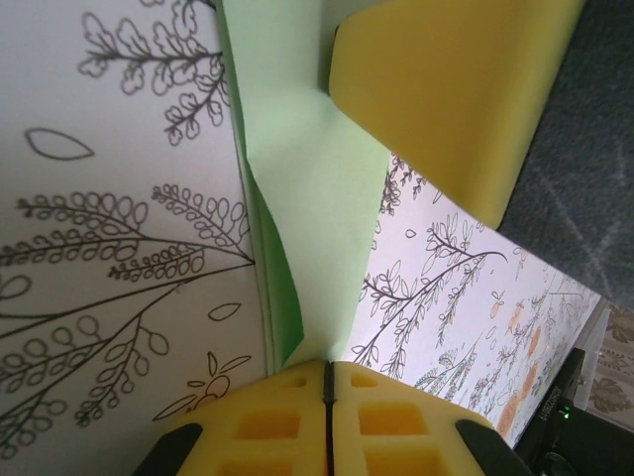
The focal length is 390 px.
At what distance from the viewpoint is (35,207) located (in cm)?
4.7

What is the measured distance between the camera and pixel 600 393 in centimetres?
62.1

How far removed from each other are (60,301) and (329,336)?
0.192ft

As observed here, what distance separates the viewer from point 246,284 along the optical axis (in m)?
0.073

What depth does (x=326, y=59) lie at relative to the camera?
74 mm

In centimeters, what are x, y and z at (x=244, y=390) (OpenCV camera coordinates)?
(-1.5, 3.0, 7.5)

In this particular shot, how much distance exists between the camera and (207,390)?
72 mm

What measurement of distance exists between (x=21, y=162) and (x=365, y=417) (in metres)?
0.065

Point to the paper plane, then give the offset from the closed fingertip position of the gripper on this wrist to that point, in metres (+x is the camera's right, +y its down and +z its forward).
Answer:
[309, 189], offset (-0.004, -0.044, -0.015)

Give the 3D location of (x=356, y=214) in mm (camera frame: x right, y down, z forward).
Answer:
(8, -6, 91)

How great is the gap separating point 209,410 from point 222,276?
0.024 metres

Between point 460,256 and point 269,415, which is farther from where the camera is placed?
point 460,256

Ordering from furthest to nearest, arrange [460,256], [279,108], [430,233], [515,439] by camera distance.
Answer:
[515,439]
[460,256]
[430,233]
[279,108]

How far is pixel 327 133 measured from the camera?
78mm

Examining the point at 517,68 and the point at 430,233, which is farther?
the point at 430,233

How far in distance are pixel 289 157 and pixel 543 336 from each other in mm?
278

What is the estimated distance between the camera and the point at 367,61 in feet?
0.204

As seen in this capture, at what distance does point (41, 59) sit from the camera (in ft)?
0.144
